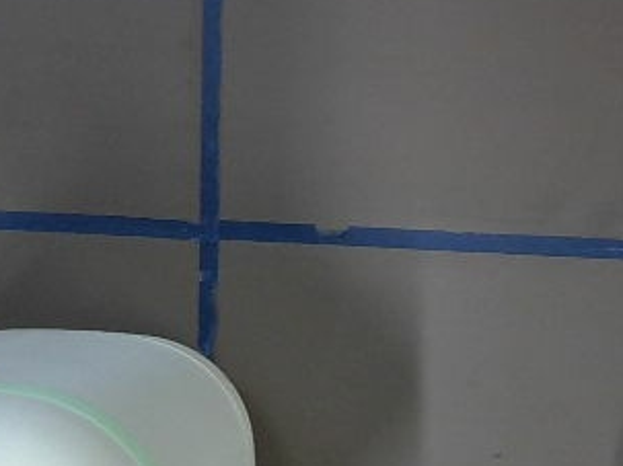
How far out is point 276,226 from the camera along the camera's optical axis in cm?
44.9

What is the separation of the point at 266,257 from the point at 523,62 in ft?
0.486

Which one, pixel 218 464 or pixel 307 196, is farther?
pixel 307 196

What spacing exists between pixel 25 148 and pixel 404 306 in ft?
0.634

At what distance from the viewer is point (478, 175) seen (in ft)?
1.400

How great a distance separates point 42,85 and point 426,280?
0.659 feet

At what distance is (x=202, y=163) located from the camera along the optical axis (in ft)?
1.490

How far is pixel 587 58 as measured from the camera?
41.1 centimetres

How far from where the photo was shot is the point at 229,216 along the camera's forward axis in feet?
1.489

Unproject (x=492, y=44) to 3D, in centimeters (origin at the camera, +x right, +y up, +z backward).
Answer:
(8.0, 8.4, -42.0)

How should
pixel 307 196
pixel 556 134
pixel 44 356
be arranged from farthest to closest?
pixel 307 196 > pixel 556 134 > pixel 44 356

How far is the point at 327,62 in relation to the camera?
43.7 cm

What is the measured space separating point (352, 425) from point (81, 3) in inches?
9.15

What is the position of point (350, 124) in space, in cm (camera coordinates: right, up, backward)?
(1.8, 5.0, -43.8)

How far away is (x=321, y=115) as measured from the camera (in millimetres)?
440

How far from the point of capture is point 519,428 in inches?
17.12

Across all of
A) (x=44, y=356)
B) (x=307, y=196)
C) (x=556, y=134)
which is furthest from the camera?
(x=307, y=196)

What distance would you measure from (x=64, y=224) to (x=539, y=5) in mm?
243

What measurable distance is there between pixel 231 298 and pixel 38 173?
0.357 feet

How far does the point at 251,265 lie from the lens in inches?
17.86

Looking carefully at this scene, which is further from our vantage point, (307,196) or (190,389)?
(307,196)

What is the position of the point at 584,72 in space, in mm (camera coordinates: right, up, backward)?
(120, 71, -412)

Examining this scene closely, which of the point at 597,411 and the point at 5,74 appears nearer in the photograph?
the point at 597,411
